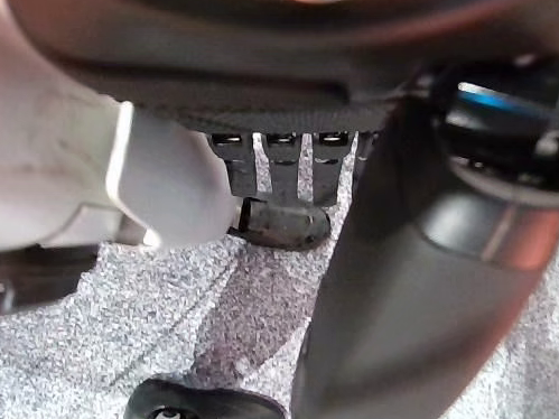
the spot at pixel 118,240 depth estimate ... 142 millimetres
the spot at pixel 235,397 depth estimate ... 418 millimetres
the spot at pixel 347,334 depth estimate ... 68 millimetres
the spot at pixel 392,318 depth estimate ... 60 millimetres
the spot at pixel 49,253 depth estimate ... 122 millimetres
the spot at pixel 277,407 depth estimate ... 427 millimetres
